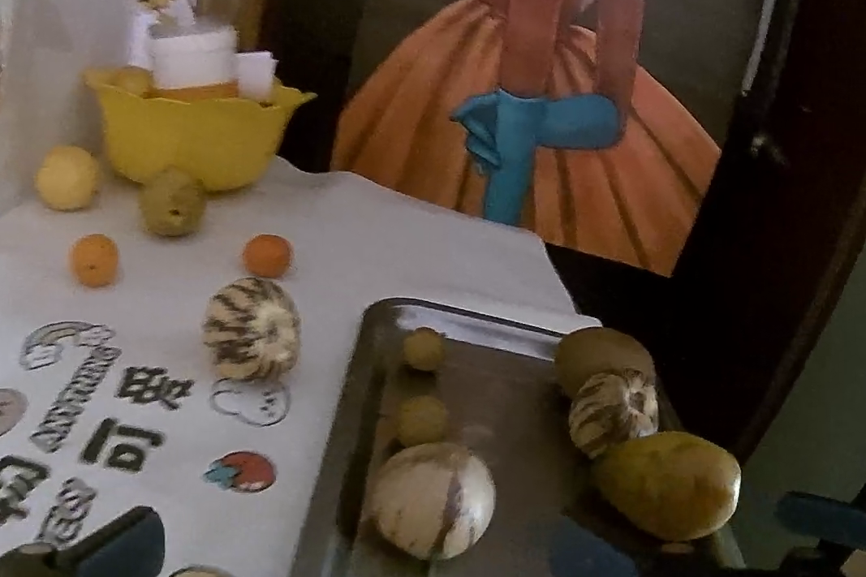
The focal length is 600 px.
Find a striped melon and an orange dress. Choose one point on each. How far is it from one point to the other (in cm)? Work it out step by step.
Striped melon: at (253, 326), depth ~ 28.7 cm
Orange dress: at (627, 201), depth ~ 86.4 cm
Offset in the image plane ~ 54.0 cm
Depth offset = 86.4 - 28.7 = 57.7 cm
Straight-line distance = sqrt(offset in the image plane**2 + depth offset**2) = sqrt(54.0**2 + 57.7**2) = 79.0 cm
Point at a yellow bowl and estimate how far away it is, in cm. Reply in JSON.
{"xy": [221, 139], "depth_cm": 47.9}
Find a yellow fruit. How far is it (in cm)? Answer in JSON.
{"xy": [68, 172], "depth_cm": 43.3}
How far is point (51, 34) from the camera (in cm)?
40.9
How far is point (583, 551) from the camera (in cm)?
11.7
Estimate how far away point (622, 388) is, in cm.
29.2
